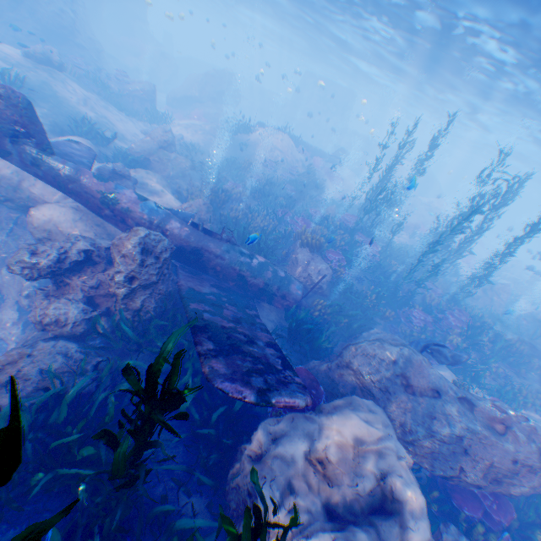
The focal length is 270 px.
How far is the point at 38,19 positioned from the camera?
18438 millimetres

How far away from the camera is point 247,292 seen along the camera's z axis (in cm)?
973

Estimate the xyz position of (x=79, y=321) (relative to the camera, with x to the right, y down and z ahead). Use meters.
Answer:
(-4.63, 1.24, 6.54)

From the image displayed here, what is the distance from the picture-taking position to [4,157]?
24.6ft

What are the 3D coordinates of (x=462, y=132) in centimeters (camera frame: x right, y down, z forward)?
(2944, -2116, 4141)

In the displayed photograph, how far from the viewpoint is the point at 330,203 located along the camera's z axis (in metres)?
23.4

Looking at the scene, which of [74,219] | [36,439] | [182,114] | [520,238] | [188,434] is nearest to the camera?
[36,439]

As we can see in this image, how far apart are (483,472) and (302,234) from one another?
10027 mm

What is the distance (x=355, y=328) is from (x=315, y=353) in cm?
375

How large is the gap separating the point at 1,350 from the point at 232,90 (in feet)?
112

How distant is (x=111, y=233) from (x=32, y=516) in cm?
712

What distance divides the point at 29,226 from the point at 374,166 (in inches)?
676

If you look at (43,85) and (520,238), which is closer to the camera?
(520,238)

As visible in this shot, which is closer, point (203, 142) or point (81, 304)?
point (81, 304)

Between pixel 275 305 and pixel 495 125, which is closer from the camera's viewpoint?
pixel 275 305

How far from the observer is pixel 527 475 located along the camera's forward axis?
260 inches

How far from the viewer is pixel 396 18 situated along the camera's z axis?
1709cm

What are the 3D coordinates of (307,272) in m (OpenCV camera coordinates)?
(1.60, 0.09, 11.75)

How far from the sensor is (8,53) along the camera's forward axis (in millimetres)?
14328

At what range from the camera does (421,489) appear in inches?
278

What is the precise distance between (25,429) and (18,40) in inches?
1037

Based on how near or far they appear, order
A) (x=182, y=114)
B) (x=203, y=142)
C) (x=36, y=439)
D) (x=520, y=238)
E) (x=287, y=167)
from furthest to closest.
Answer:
(x=182, y=114) → (x=287, y=167) → (x=203, y=142) → (x=520, y=238) → (x=36, y=439)

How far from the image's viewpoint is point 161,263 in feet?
22.9
